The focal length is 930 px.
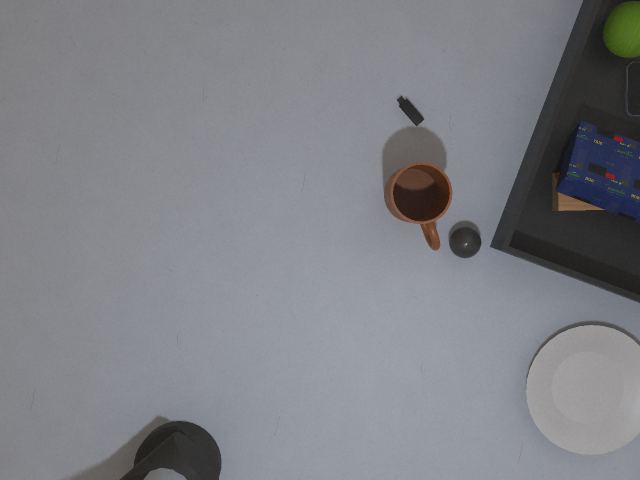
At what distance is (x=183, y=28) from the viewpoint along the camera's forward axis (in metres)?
1.167

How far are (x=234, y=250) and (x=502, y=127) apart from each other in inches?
14.68

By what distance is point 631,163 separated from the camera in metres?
1.096

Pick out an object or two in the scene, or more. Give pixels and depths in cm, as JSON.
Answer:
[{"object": "ball", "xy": [465, 242], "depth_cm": 113.6}, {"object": "mug", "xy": [419, 197], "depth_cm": 117.0}]

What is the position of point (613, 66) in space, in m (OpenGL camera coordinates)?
(0.369, 0.218, -1.165)

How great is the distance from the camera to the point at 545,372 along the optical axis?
1171 millimetres

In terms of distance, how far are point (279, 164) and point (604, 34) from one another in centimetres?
42.9

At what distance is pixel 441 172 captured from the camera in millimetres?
1062

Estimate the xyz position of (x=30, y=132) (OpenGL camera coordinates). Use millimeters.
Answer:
(-366, 136, -1172)

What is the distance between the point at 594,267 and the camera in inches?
46.23

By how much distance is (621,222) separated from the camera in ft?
3.846

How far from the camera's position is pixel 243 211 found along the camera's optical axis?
3.855 feet

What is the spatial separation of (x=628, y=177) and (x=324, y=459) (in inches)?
20.14

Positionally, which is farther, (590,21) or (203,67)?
(203,67)

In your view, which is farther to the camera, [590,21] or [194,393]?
[194,393]

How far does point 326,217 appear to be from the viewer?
1175mm

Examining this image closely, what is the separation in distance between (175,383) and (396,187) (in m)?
0.376
